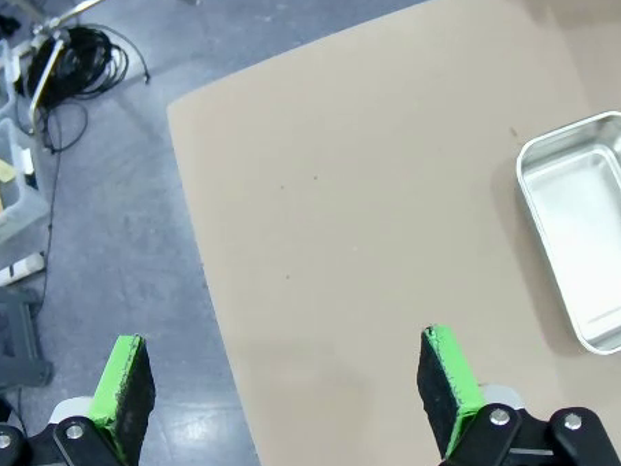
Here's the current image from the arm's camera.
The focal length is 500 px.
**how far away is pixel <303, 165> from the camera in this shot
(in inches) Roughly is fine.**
Looks like 19 inches.

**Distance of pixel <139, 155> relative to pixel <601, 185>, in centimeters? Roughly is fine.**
143 centimeters or so.

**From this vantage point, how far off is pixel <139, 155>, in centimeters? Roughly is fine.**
It's about 155 centimeters away.

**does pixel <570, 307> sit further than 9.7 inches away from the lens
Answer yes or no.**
Yes.

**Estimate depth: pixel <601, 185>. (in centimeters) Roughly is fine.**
Close to 40 centimeters.

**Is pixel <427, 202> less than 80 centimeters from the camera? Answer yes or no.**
Yes.

